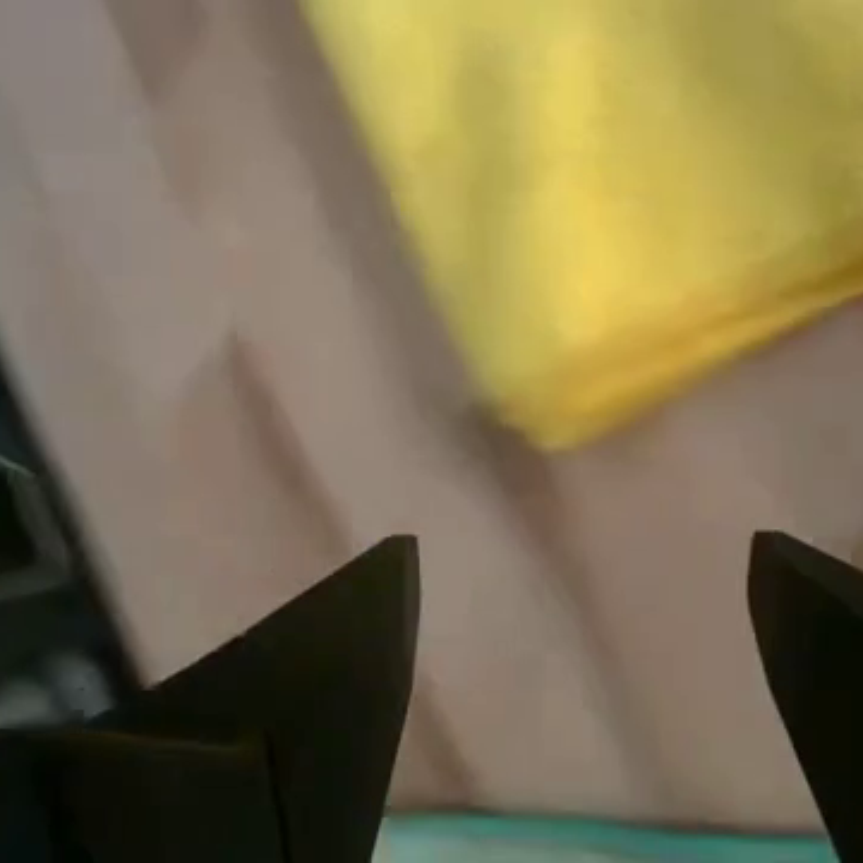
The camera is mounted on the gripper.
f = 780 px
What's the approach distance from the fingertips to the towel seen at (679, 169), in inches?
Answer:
About 1.9 inches.
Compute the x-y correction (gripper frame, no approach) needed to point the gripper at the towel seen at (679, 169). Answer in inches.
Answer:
Shift 0.7 inches right and 2.0 inches up.
